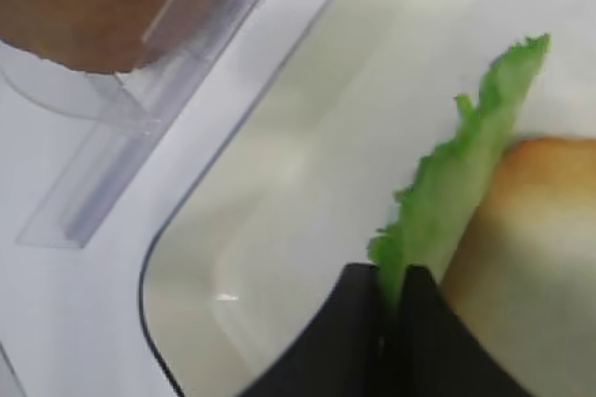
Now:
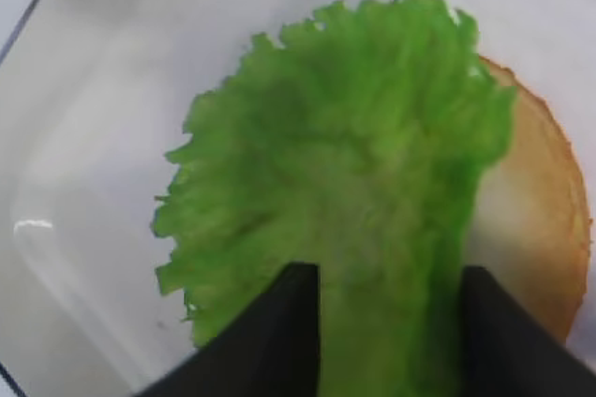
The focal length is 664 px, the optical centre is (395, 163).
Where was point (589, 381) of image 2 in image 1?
on the gripper
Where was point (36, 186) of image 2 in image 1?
[236, 259]
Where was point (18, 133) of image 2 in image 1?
[228, 211]
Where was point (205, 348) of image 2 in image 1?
on the gripper
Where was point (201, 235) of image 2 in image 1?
hidden
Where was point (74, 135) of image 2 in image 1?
[274, 216]
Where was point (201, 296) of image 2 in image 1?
hidden
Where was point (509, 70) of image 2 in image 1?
out of view
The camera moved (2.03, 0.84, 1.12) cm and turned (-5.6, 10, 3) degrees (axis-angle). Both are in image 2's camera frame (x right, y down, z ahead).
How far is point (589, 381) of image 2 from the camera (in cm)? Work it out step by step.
In image 1: it moves with the camera, so can't triangulate
Estimated depth ≈ 8.0 cm
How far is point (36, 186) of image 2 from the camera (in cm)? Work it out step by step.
In image 1: (236, 259)
Lens distortion: small
Corrected for the turn = (236, 259) rotated by (5.6, -10, -3) degrees = (113, 209)
Parallax in x = 113 - 36 = 77 px
Pixels from centre = 113 - 395 = -282 px
Depth = (focal length * move right - pixels from centre * move ahead) / parallax = (664 * 2.03 - (-282) * 1.12) / 77 = (1347.92 - (-315.84)) / 77 = 1663.76 / 77 = 21.6 cm
